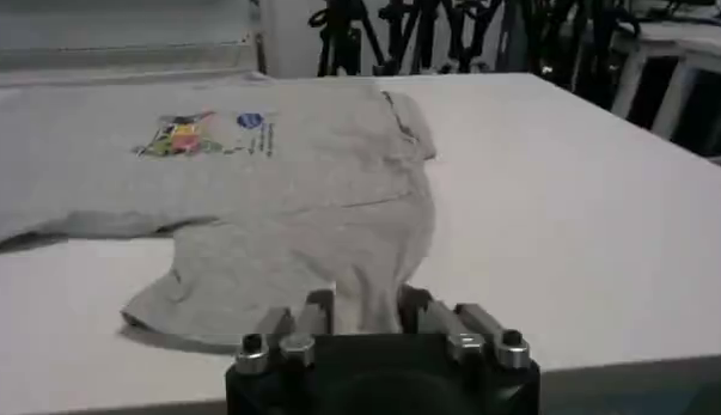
camera range to pixel [34, 135] ... 46 cm
depth order pixel [392, 97] vs pixel [714, 141] - farther ... pixel [714, 141]
dist pixel [173, 251] to pixel [201, 120] ... 28 cm
